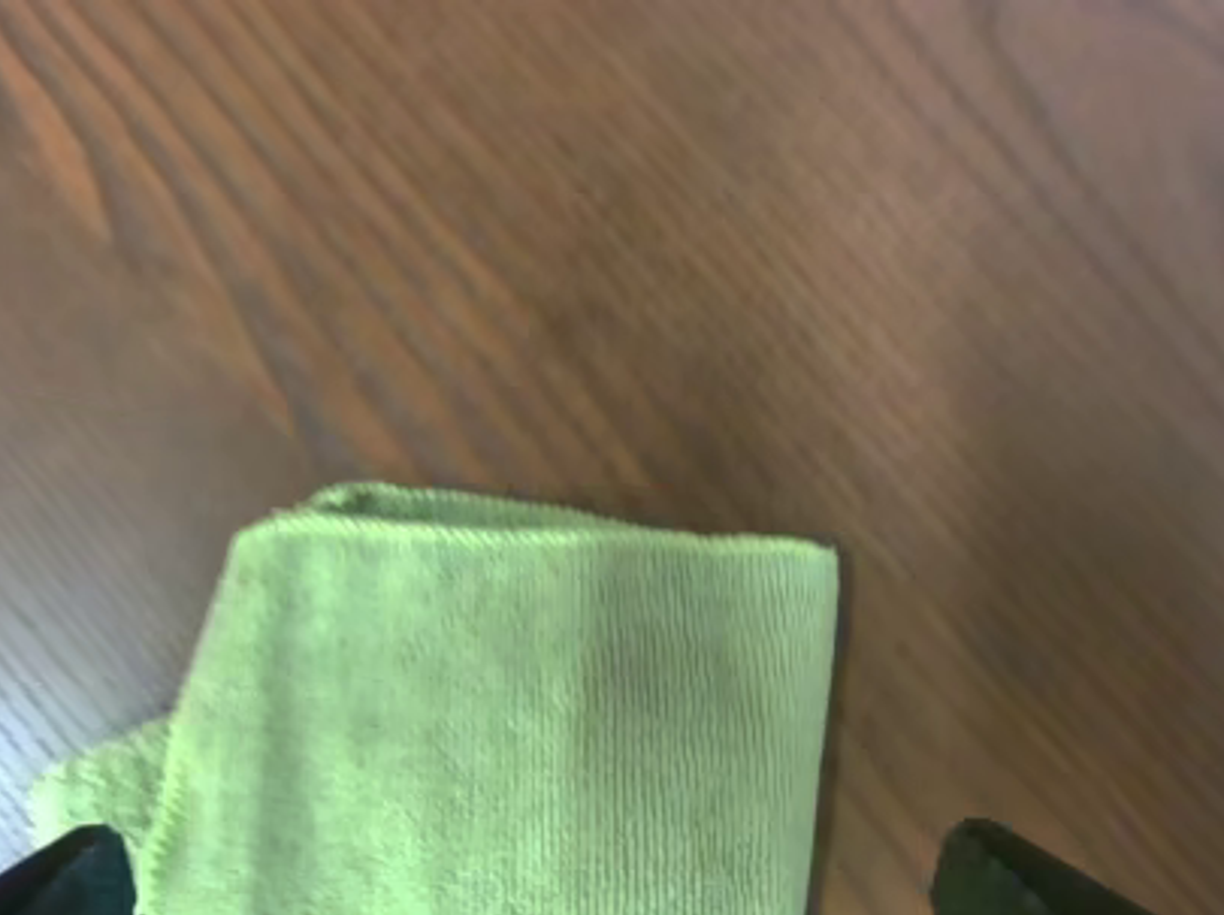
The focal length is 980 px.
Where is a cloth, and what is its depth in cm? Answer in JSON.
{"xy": [457, 804], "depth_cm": 22.8}
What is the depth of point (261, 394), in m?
0.24
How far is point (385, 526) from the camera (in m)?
0.24
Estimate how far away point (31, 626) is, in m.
0.23
